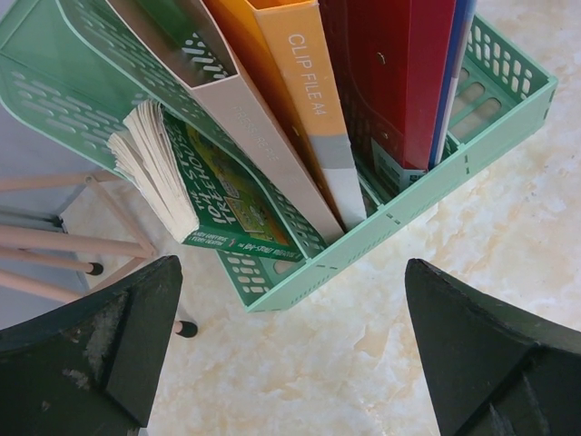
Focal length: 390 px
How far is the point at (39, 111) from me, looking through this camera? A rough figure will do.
31 cm.

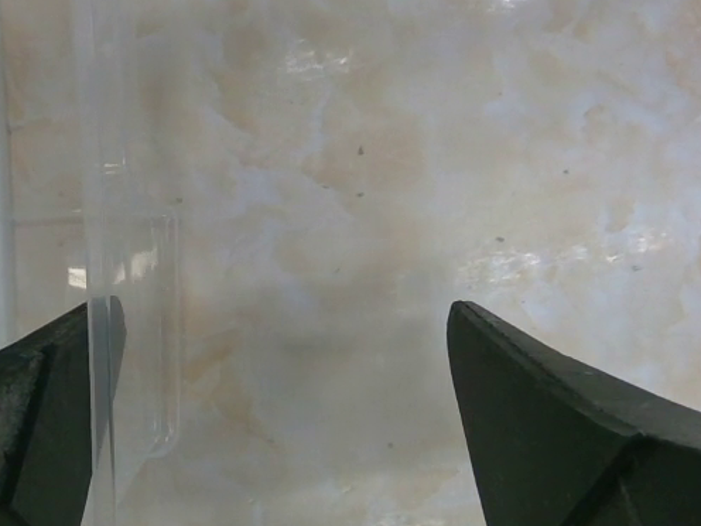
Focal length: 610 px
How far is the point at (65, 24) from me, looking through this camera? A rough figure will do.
17 cm.

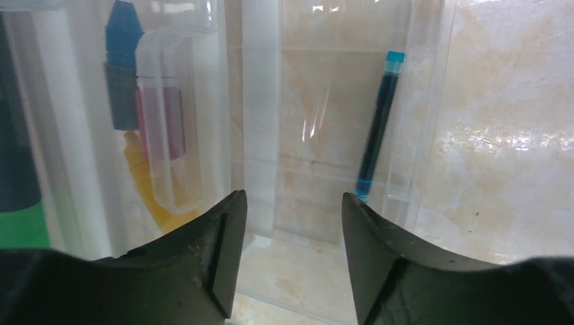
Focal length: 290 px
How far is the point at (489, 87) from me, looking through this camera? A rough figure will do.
16 cm.

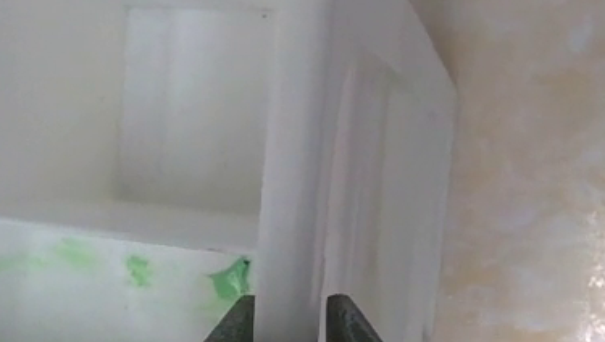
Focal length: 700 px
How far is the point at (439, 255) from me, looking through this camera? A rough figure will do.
35 cm.

